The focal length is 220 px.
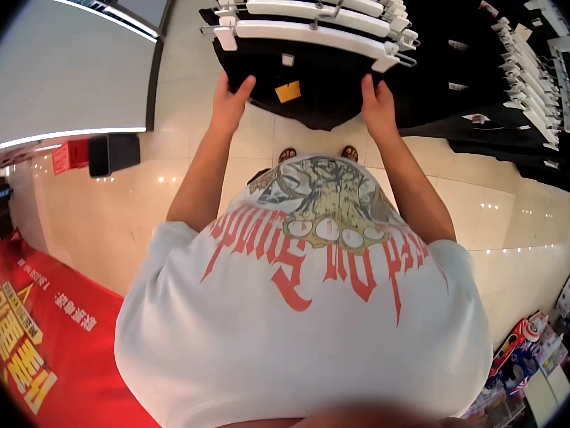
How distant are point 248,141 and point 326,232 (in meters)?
1.28

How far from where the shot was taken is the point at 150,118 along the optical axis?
4.359ft

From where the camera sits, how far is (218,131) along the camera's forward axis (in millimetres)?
370

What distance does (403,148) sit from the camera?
1.090 ft

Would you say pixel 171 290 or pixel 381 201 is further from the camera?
pixel 381 201

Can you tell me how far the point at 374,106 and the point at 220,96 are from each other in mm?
279

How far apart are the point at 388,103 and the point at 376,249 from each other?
274 mm

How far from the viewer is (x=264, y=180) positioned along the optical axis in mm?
353

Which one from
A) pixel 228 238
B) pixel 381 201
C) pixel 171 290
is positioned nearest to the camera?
pixel 171 290

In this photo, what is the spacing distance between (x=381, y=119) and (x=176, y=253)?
36.9 centimetres

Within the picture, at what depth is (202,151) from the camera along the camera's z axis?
0.37 meters

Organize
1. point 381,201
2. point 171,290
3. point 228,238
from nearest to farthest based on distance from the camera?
point 171,290
point 228,238
point 381,201

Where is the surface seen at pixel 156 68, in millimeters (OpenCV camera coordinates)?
(-1004, -1109, 1175)

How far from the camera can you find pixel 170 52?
154.9cm

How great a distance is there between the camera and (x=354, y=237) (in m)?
0.22

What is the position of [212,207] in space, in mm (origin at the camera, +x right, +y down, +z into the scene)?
(-142, -12, 410)

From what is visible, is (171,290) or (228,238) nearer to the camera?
(171,290)

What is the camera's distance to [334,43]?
0.710ft

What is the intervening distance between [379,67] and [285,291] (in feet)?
1.07

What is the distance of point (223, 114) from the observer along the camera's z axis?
36.0 cm

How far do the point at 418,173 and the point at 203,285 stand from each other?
36.2cm

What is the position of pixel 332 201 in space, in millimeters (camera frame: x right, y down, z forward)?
(56, -15, 255)
